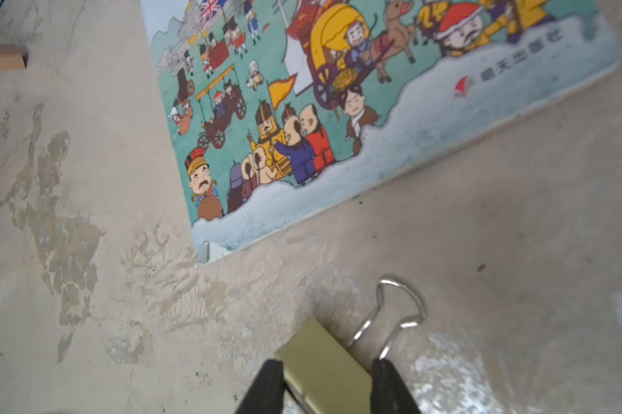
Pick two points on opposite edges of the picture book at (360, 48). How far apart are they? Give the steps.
Physical size ≈ 20.8 cm
Endpoints: (160, 90), (592, 0)
Size in pixels = √((592 - 160)² + (90 - 0)²) = 441 px
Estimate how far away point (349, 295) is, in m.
0.14
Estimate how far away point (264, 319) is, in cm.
16.0
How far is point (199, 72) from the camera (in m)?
0.18
